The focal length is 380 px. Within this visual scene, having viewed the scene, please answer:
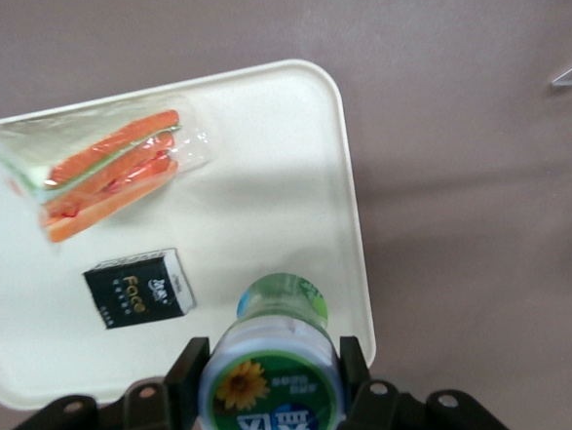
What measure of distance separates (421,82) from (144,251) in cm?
25.8

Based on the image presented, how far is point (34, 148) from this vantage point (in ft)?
0.725

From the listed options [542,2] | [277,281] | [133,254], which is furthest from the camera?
[133,254]

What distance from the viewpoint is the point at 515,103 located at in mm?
261

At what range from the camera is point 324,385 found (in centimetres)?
13.2

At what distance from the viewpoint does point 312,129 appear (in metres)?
0.281

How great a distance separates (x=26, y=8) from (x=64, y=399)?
11.87 inches

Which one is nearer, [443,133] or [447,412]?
[447,412]

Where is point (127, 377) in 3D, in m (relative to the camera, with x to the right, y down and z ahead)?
(-0.155, 0.159, 0.367)

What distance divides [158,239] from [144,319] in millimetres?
66

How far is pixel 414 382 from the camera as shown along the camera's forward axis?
33.5 cm

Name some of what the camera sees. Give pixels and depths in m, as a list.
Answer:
- small cylindrical green gum bottle (269, 383): 0.133 m

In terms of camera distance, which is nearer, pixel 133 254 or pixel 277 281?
pixel 277 281

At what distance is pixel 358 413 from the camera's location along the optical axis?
0.300 feet

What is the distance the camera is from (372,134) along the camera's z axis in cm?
27.9

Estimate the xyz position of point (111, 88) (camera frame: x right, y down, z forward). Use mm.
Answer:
(-133, -97, 293)

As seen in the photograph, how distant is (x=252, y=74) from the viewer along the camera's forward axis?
27.5 centimetres

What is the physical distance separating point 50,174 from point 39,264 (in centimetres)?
18.1
